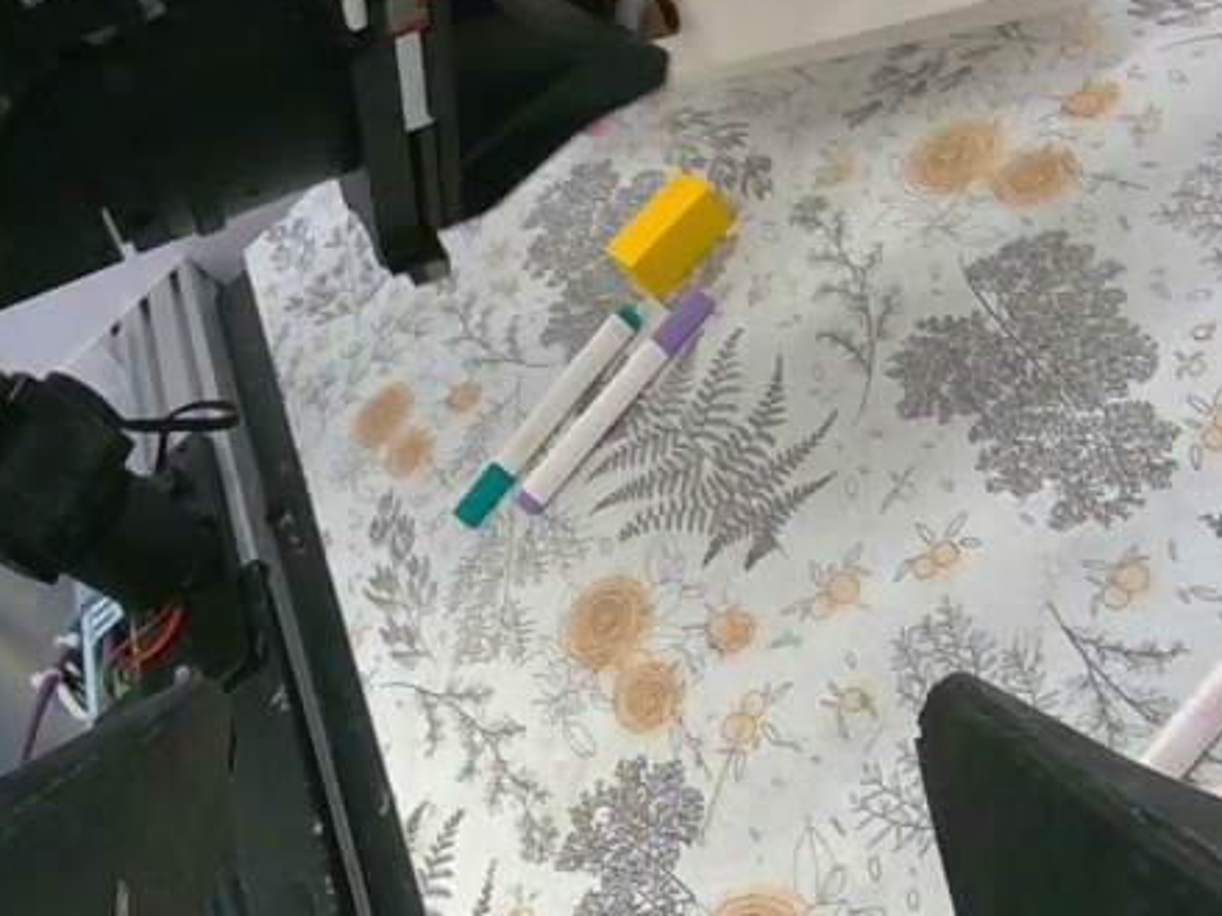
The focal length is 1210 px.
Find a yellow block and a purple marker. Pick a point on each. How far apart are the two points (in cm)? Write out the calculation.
Yellow block: pixel (680, 224), depth ~ 53.3 cm
Purple marker: pixel (688, 313), depth ~ 52.7 cm
Difference across the image ~ 4.1 cm
Depth difference = 53.3 - 52.7 = 0.6 cm
Straight-line distance = sqrt(difference across the image**2 + depth difference**2) = sqrt(4.1**2 + 0.6**2) = 4.1 cm
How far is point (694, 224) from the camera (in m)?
0.538
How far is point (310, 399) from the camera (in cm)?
67.9
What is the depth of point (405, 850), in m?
0.479
